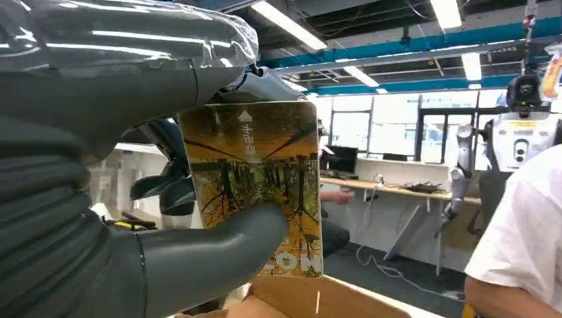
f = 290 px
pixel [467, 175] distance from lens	5.5 feet
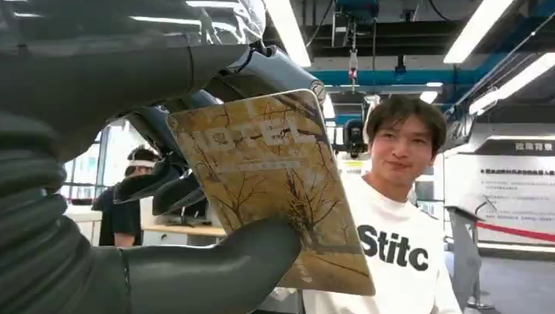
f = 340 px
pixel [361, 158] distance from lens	6.2 feet
